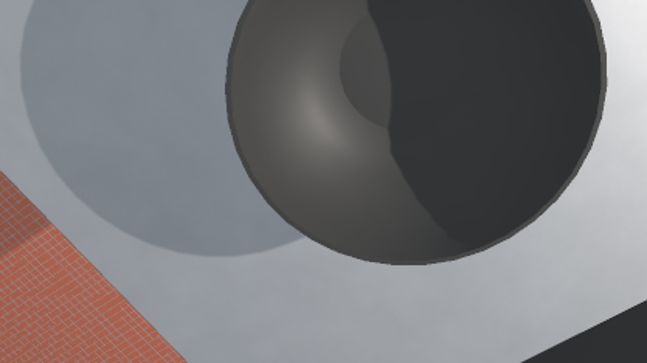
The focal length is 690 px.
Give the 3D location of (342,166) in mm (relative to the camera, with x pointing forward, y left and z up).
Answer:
(432, -12, 9)

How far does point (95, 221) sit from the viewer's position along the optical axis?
1.563 feet

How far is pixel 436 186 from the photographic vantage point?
0.432m

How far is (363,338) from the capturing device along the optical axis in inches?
20.17

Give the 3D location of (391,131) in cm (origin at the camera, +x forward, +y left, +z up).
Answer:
(43.9, -4.3, 3.2)

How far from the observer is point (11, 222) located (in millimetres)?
1441

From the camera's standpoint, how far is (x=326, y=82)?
0.425m

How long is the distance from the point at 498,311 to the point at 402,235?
0.131m

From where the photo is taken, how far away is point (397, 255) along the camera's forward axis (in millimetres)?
404

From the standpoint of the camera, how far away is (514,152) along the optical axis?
0.414 m

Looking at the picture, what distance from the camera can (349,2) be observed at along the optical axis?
40.3cm
